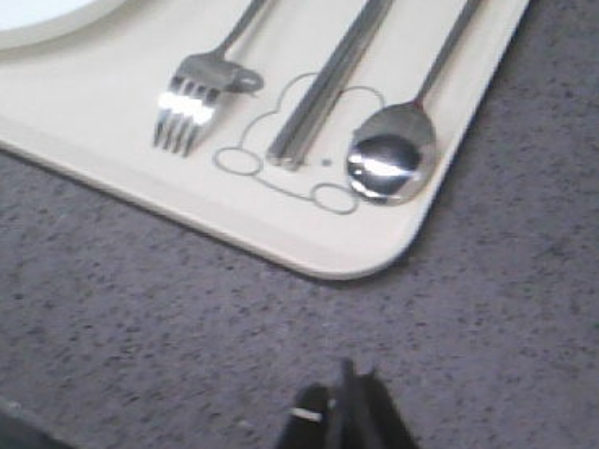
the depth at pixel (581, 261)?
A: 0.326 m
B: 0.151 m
A: 0.326 m
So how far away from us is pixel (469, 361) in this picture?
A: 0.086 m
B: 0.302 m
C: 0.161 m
B: 0.302 m
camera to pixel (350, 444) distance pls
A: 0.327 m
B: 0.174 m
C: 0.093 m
C: 0.093 m
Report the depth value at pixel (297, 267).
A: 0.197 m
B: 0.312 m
B: 0.312 m
